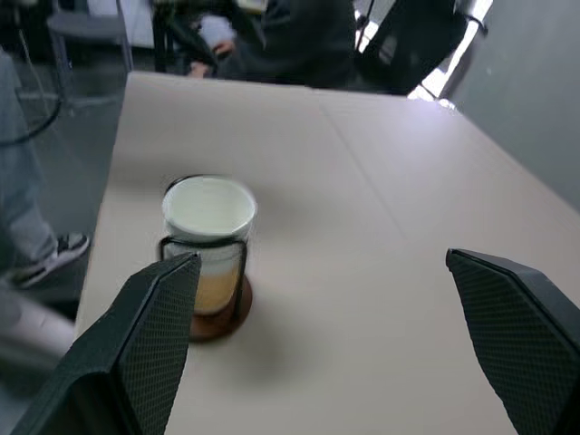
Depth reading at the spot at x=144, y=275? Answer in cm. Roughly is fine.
8 centimeters.

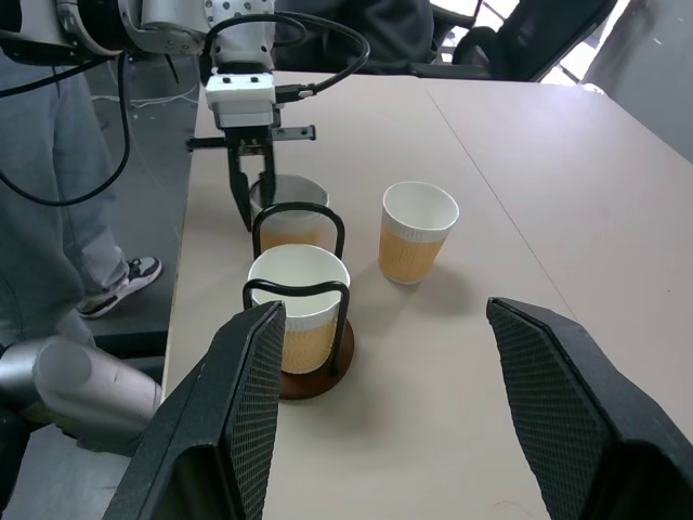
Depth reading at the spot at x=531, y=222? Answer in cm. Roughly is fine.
54 centimeters.

